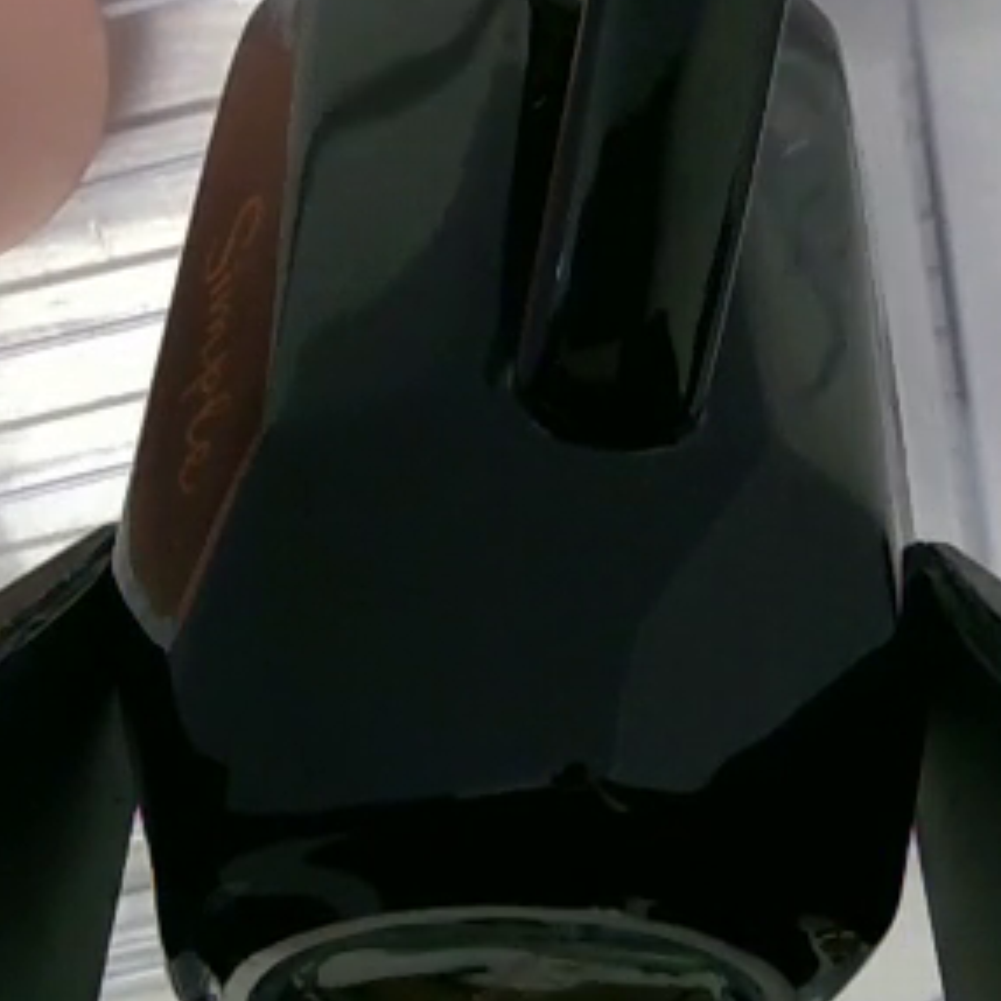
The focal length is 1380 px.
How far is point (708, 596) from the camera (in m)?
0.11
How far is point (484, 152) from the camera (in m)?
0.12
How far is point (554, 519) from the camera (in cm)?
10.6
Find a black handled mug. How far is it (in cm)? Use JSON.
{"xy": [533, 726], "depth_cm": 10.1}
